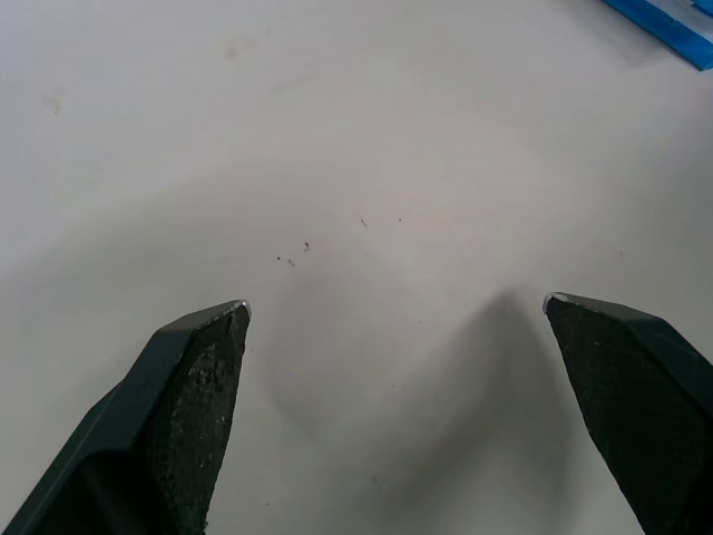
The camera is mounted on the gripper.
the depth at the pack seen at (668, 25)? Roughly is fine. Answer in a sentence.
The distance between the camera and the pack seen at (668, 25) comes out to 16 cm.
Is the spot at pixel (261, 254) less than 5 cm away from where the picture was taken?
No
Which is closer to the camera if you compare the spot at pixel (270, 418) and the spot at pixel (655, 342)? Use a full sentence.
Between the spot at pixel (270, 418) and the spot at pixel (655, 342), the one more in the foreground is the spot at pixel (655, 342).
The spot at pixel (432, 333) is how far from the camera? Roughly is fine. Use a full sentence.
The image puts the spot at pixel (432, 333) at a depth of 11 cm.
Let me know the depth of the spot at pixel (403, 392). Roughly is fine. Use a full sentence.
Seen from the camera, the spot at pixel (403, 392) lies at a depth of 10 cm.
